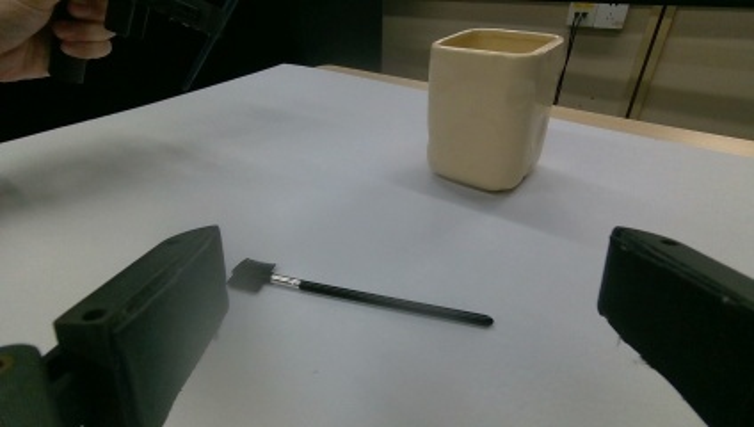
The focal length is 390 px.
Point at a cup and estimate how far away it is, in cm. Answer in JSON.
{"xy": [493, 66], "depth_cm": 26.1}
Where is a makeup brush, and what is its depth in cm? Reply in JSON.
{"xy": [255, 274], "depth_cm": 25.1}
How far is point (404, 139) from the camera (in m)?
0.414
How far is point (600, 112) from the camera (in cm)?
139.8
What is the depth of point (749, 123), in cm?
116.5
